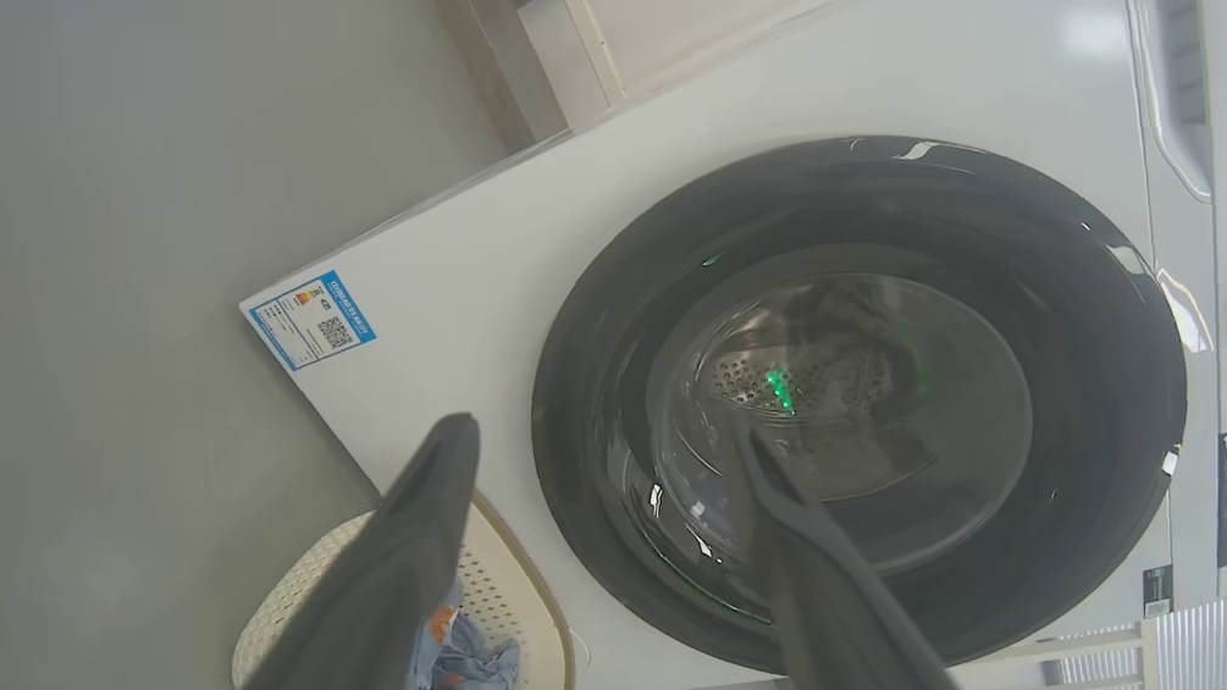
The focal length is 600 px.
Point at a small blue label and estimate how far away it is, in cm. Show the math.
Location: (313, 324)
Edge pixels: (295, 288), (329, 357)
Span in pixels = sqrt((329 - 295)^2 + (357 - 288)^2) = 77 px
Actual span ≈ 6.8 cm
Depth = focal length * actual span / span in pixels = 600 * 6.8 / 77 = 53.0 cm
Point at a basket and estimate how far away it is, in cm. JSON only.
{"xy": [508, 602], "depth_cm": 64.3}
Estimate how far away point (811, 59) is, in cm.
37.8
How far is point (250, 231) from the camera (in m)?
0.60
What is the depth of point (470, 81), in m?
1.15
